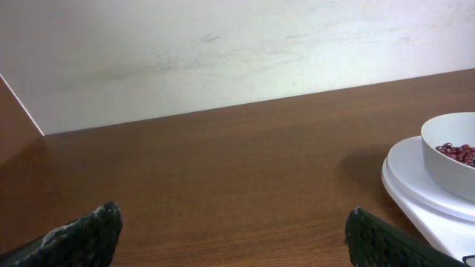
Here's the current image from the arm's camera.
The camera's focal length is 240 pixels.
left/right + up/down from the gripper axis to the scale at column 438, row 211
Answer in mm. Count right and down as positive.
204, 105
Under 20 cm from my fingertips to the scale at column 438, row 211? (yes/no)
No
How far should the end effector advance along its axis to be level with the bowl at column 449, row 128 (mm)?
192
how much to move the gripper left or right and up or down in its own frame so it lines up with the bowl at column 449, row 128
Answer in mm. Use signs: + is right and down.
256, 49
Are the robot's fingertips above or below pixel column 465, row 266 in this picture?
Above
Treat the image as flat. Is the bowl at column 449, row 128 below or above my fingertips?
Above
